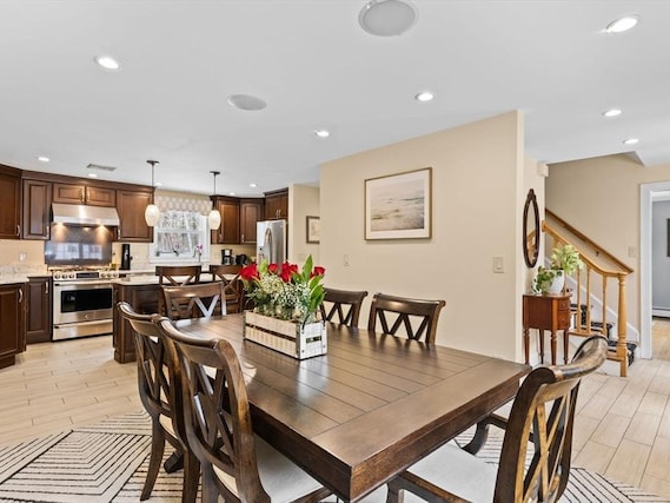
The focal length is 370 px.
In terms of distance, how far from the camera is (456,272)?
335 cm

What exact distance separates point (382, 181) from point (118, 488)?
3.29 m

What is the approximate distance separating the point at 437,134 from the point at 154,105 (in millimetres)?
2452

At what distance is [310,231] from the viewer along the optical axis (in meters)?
6.21

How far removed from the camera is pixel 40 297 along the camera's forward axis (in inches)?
198

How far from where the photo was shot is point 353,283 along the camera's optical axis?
14.2 ft

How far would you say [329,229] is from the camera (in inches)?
184

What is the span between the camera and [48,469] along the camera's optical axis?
2.15m

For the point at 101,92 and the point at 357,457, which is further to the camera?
the point at 101,92

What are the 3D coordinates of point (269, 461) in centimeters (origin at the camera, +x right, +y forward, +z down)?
(-24, 137, 78)

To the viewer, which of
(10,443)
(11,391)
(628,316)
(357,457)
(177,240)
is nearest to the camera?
(357,457)

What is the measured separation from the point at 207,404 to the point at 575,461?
2.28 metres

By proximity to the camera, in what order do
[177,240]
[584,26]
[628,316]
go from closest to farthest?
[584,26] → [628,316] → [177,240]

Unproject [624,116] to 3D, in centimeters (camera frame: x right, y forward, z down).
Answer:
(240, 299, -112)

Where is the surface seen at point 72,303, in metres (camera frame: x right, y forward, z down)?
(-3.62, 5.15, 0.72)

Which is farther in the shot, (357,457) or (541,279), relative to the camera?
(541,279)

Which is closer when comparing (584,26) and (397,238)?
(584,26)

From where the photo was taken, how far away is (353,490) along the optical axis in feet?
2.80

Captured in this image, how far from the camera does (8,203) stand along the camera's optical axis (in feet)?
16.4

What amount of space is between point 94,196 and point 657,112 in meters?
6.93

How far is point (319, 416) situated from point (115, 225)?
234 inches

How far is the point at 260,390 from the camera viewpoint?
1.29m

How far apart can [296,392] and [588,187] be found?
5.30 m
